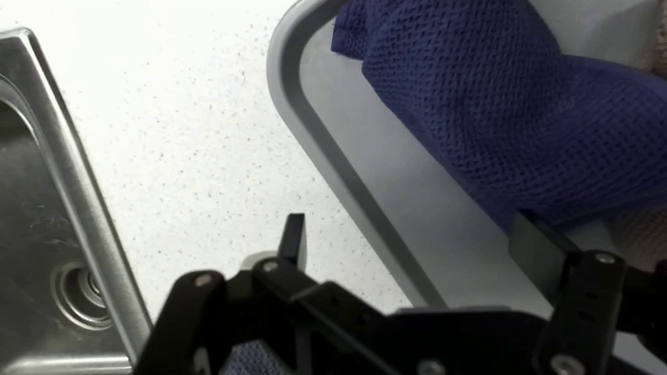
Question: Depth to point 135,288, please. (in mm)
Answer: That's 377 millimetres.

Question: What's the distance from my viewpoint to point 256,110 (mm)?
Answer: Roughly 300 millimetres from the viewpoint.

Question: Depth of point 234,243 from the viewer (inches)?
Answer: It's 13.4 inches away.

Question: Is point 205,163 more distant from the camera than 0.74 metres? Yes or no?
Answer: no

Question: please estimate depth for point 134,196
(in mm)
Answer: 345 millimetres.

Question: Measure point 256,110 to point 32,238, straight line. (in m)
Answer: 0.477 metres

